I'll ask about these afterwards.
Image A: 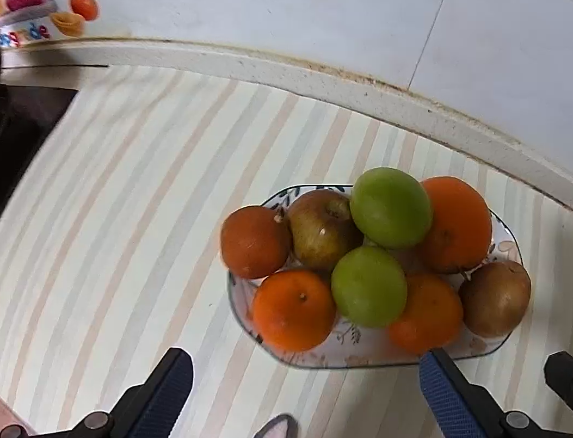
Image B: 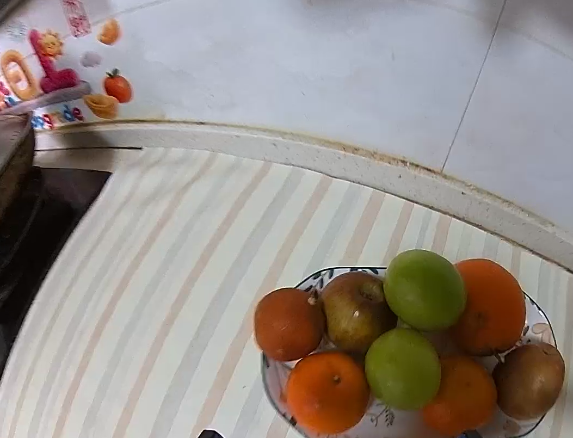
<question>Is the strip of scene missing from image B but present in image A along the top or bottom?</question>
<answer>bottom</answer>
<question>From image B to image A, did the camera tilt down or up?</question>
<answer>down</answer>
